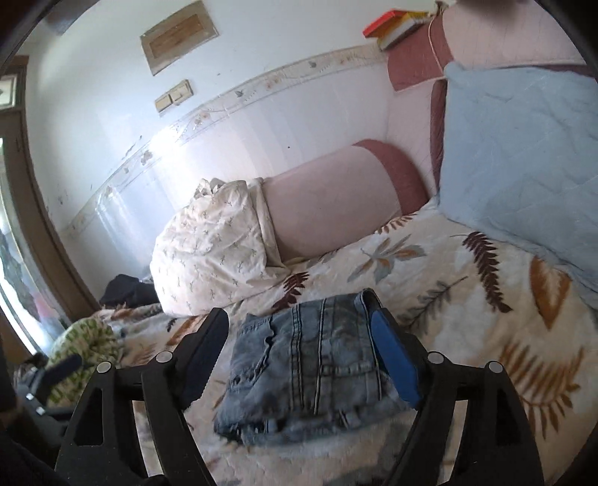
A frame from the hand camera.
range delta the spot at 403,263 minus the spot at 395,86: -0.25 m
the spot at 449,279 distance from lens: 0.31 m
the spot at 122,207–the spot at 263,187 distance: 0.74 m
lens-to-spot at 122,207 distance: 0.84 m
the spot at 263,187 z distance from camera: 0.66 m
